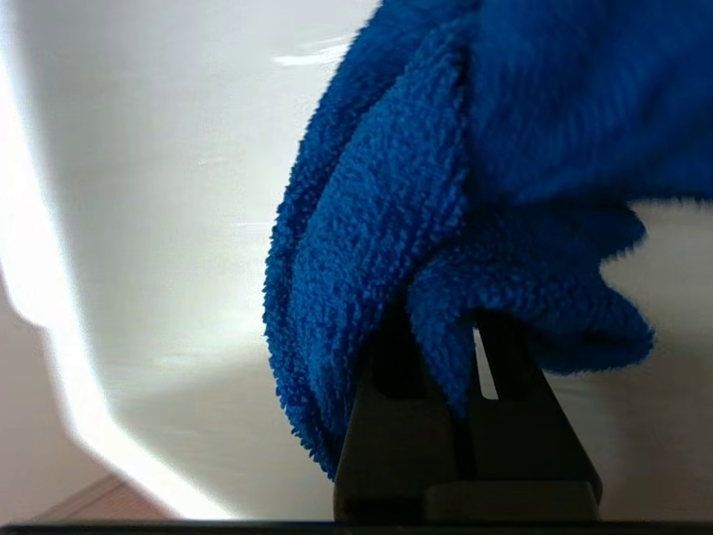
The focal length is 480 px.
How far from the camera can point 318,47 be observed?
0.551 ft

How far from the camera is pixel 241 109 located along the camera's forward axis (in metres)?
0.186

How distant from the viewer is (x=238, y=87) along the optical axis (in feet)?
0.598

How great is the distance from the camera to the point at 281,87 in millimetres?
177

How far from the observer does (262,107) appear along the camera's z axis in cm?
18.2

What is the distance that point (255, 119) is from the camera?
0.608 ft

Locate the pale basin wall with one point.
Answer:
[159, 224]

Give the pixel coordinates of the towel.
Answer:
(448, 186)

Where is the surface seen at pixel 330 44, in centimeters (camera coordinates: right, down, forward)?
(-0.9, -7.7, 16.7)

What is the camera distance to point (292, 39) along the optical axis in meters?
0.169

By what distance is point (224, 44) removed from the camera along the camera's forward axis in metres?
0.176

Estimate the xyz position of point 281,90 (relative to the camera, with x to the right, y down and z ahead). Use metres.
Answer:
(-0.027, -0.065, 0.177)
